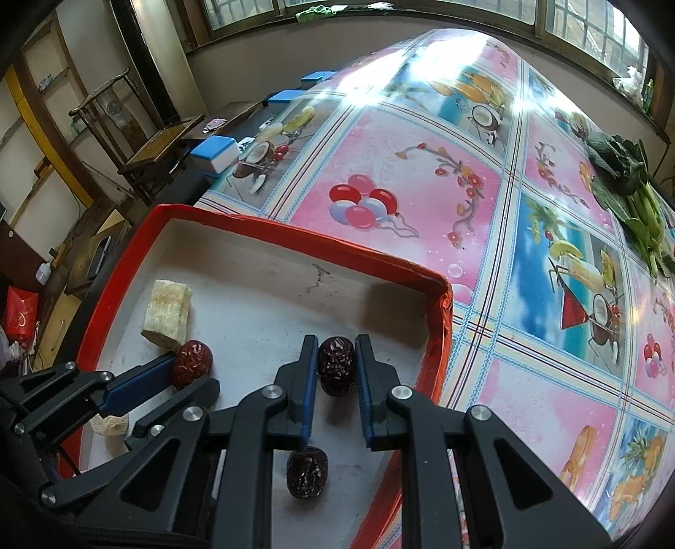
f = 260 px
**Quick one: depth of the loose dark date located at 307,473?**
8.8 centimeters

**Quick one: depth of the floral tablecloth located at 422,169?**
17.0 centimeters

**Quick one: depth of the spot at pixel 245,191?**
17.8 centimeters

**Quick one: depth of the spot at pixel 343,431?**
10.9 centimeters

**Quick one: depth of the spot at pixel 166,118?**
113.4 centimeters

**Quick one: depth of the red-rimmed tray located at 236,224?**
14.2 centimeters

